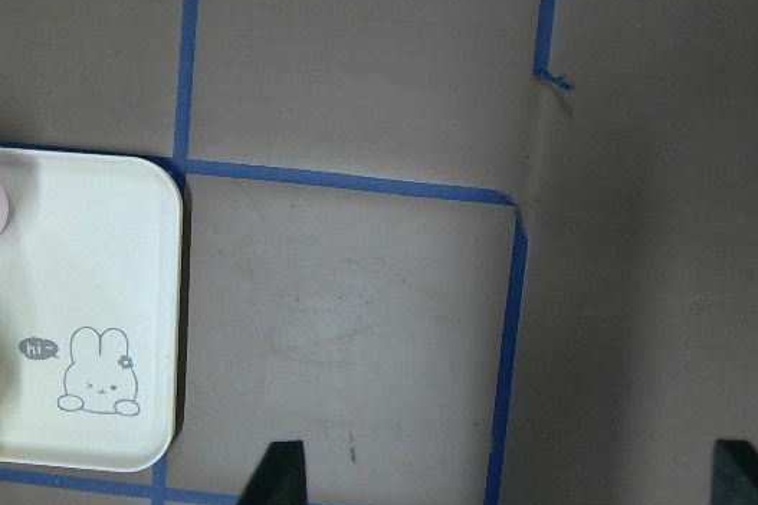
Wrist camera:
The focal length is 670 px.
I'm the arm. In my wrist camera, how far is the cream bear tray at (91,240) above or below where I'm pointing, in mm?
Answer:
Up by 6 mm.
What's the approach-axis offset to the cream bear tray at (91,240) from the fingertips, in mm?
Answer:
308 mm.
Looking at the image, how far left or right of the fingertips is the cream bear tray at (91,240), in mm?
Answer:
Left by 274 mm.
